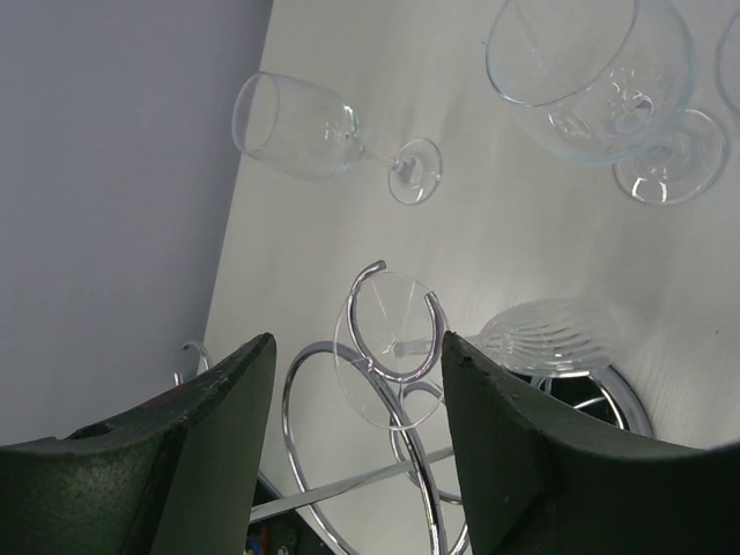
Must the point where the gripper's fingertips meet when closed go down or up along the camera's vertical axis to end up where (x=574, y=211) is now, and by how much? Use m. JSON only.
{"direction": "up", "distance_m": 0.077}

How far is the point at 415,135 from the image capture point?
0.482 m

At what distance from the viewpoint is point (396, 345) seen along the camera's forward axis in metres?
0.179

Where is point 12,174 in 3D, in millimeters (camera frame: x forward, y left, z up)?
(593, 474, 142)

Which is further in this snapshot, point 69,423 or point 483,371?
point 69,423

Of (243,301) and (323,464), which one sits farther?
(243,301)

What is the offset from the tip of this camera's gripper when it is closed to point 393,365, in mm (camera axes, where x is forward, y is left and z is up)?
(31, -13, -13)

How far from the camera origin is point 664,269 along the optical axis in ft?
1.035

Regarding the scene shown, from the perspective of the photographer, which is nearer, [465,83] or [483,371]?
[483,371]

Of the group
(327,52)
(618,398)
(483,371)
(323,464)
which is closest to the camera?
(483,371)

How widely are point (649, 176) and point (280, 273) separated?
1.497 feet

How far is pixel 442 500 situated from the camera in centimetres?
42.9

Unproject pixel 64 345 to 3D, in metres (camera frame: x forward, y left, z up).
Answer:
(0.694, 0.473, -0.099)

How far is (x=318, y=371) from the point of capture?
565 mm

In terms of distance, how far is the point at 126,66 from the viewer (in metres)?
0.643

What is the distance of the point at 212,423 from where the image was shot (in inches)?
3.36

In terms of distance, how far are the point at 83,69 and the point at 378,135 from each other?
0.429m

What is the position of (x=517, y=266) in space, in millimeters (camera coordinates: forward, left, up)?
(392, -128, 13)

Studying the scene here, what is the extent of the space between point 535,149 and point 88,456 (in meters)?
0.402

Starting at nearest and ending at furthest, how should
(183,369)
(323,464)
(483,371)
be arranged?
(483,371) → (323,464) → (183,369)

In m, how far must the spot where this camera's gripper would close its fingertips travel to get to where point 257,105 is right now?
0.259

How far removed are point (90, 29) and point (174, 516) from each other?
0.740 m

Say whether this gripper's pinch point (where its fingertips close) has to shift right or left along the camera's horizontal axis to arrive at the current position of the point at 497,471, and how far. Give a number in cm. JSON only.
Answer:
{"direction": "right", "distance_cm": 2.8}

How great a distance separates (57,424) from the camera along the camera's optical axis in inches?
28.40

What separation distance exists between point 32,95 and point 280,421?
21.15 inches

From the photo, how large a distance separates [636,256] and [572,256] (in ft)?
0.150

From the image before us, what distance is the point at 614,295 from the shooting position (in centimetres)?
33.7
